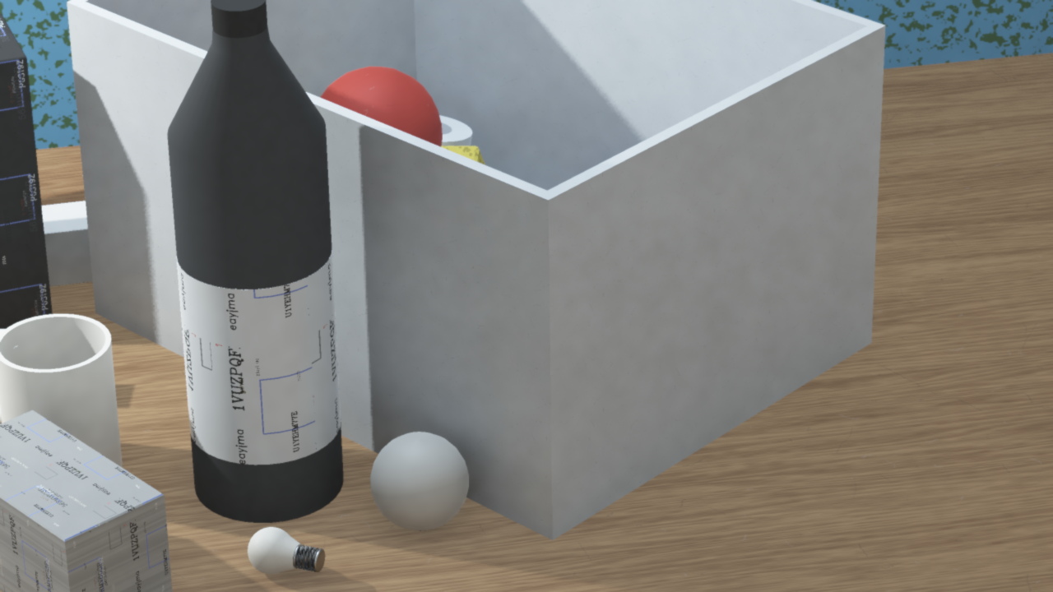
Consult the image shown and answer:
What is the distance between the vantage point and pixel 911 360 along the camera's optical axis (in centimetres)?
200.6

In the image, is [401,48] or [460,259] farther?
[401,48]

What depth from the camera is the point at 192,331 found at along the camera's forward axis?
181.3 cm

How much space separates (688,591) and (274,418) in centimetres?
25.5

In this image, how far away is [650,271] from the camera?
1820 millimetres

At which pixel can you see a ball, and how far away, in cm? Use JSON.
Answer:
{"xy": [419, 481], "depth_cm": 181.0}

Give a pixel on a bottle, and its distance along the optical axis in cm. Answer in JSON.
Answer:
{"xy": [256, 279], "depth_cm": 177.6}

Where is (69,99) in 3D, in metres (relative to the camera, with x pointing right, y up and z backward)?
(-0.363, 0.156, -2.539)

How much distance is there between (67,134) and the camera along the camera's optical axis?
255.4cm

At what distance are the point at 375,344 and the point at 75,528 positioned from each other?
23.8cm

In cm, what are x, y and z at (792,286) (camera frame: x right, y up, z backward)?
(16.1, 0.6, -193.6)

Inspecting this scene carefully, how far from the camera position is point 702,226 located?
72.60 inches

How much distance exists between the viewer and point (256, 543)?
179.6cm

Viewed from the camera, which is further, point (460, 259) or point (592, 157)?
point (592, 157)

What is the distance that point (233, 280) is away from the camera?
1777 mm

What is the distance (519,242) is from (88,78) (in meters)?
0.364

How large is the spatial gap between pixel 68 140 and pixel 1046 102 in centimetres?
77.8

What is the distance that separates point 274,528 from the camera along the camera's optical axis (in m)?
1.803

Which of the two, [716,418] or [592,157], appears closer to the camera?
[716,418]
